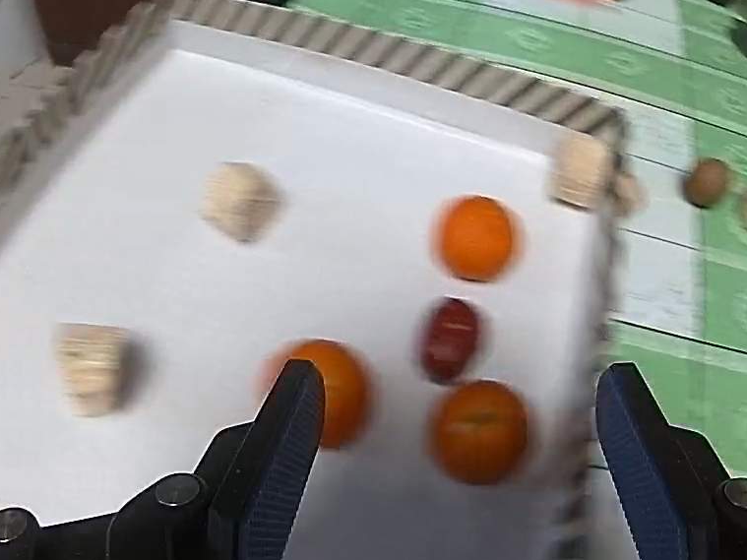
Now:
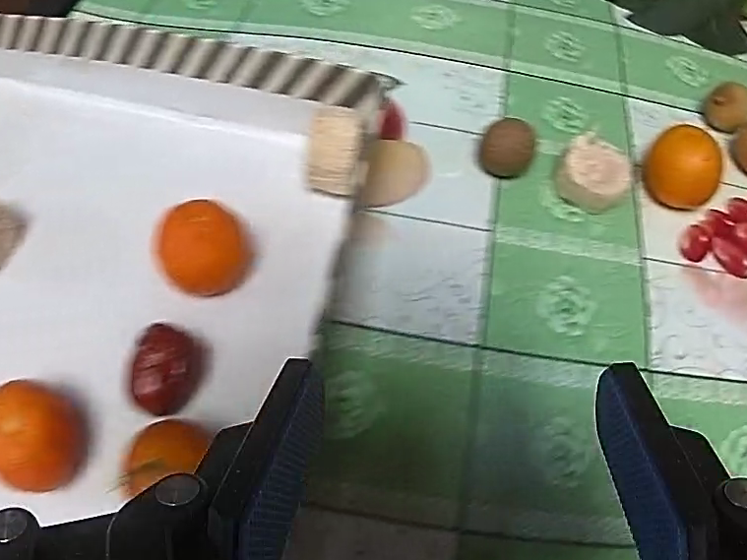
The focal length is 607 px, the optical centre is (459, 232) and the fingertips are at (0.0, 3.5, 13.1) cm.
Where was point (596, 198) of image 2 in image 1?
out of view
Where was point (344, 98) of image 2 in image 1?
[587, 126]
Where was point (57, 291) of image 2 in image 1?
[323, 266]
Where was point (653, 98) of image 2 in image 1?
out of view
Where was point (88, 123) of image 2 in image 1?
[332, 117]
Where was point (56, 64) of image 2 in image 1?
[298, 57]
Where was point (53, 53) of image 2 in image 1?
[298, 46]
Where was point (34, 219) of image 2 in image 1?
[291, 198]
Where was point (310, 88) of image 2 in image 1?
[558, 113]
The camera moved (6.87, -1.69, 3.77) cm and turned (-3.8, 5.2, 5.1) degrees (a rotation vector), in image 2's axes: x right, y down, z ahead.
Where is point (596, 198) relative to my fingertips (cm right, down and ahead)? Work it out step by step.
Match in image 1: out of view, so can't triangulate
Estimated depth ≈ 22.3 cm
Right of the camera ≈ 5.2 cm
Down from the camera ≈ -1.3 cm
From the fingertips = (right, down, depth) - fingertips = (5.2, -1.3, 22.3) - (0.0, 3.5, 13.1) = (5.2, -4.8, 9.2) cm
Would closing now pinch that exact spot? no
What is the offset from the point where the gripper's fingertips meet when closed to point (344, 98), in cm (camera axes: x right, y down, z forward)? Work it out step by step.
Match in image 1: (587, 126)
Lens distortion: small
With the camera's turn undone = (587, 126) rotated by (3.8, -5.2, -5.1) degrees = (520, 77)
Shift in x = 520 - 344 = 176 px
Pixels from centre = 520 - 459 = 61 px
Depth = (focal length * move right - pixels from centre * move ahead) / shift = (607 * 6.87 - 61 * 3.77) / 176 = (4170.09 - 229.97) / 176 = 3940.12 / 176 = 22.4 cm
Right of the camera ≈ -4.3 cm
Down from the camera ≈ -5.1 cm
From the fingertips = (right, down, depth) - fingertips = (-4.3, -5.1, 22.4) - (0.0, 3.5, 13.1) = (-4.3, -8.6, 9.3) cm
Would closing now pinch that exact spot? no
